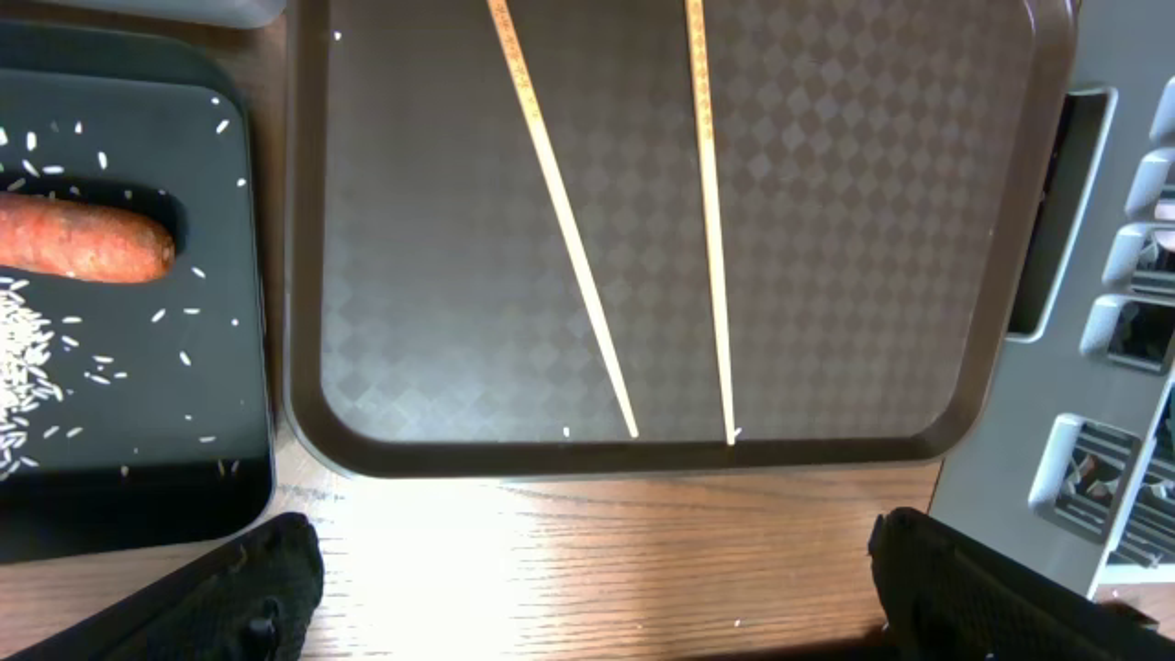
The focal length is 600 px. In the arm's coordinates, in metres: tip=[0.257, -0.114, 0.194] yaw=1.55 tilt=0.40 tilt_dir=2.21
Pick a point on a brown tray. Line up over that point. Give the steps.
Brown tray: at (887, 100)
Spot straight below the gripper: (454, 315)
Gap right in the picture ≈ 0.239 m
Gap up in the picture ≈ 0.111 m
Picture right, in the arm's axes = (cos(yaw), sin(yaw)) = (cos(1.55), sin(1.55)) = (0.021, 1.000)
Picture up, in the arm's axes = (-sin(yaw), cos(yaw)) = (-1.000, 0.021)
Move = gap right × picture right + gap up × picture up = 0.239 × (0.021, 1.000) + 0.111 × (-1.000, 0.021) = (-0.106, 0.241) m
New position = tip + move = (0.257, -0.114) + (-0.106, 0.241) = (0.151, 0.127) m
Length of the move = √((-0.106)² + 0.241²) = 0.263 m
Already lined up (within 0.02 m)? 0.263 ≥ 0.02, so no
